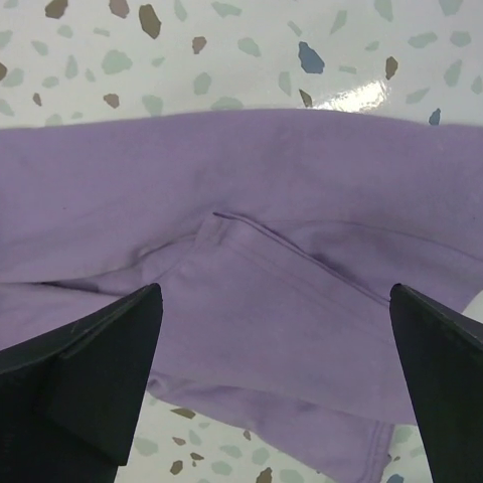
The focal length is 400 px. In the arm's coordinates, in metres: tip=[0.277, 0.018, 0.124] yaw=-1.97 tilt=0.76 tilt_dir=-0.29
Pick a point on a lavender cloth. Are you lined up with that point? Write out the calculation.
Lavender cloth: pixel (276, 223)
Where the gripper would land, going straight down: (294, 254)
Gap right in the image ≈ -0.012 m
Gap up in the image ≈ 0.020 m
Image right, in the arm's axes = (cos(yaw), sin(yaw)) = (cos(-1.97), sin(-1.97)) = (-0.389, -0.921)
Image up, in the arm's axes = (-sin(yaw), cos(yaw)) = (0.921, -0.389)
Move = gap right · image right + gap up · image up = -0.012 · (-0.389, -0.921) + 0.020 · (0.921, -0.389) = (0.023, 0.003) m
Goal = tip + move = (0.277, 0.018) + (0.023, 0.003) = (0.300, 0.021) m
Distance to move = √(0.023² + 0.003²) = 0.023 m
Lined up (within 0.02 m)? 0.023 ≥ 0.02, so no
